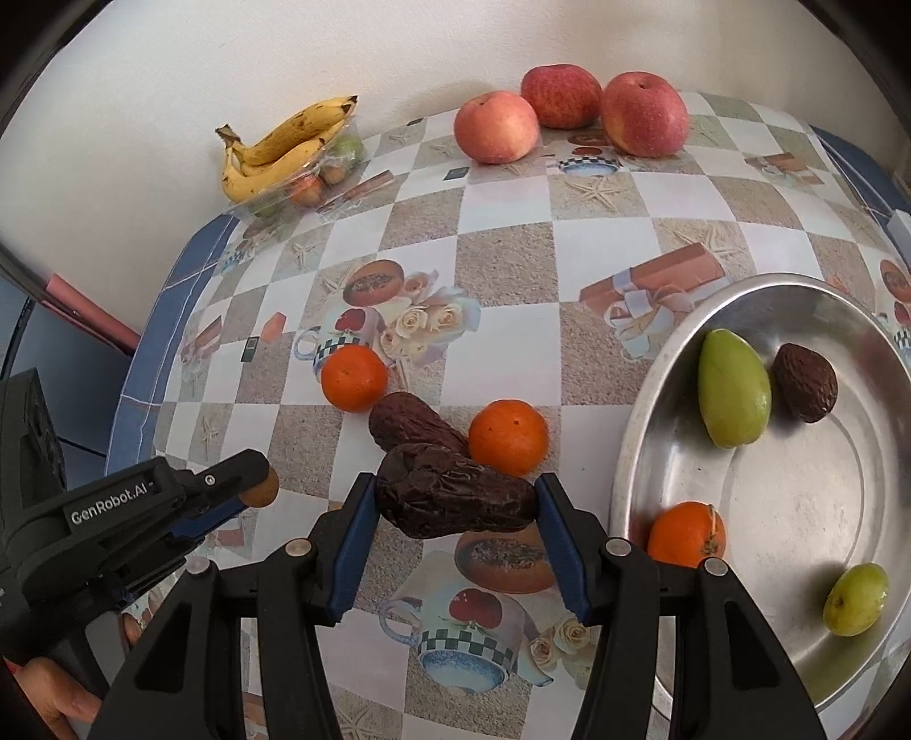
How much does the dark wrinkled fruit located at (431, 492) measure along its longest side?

~5.1 centimetres

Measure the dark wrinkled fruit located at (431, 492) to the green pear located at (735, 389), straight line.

~12.6 centimetres

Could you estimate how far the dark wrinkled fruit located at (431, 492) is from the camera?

~10.4 centimetres

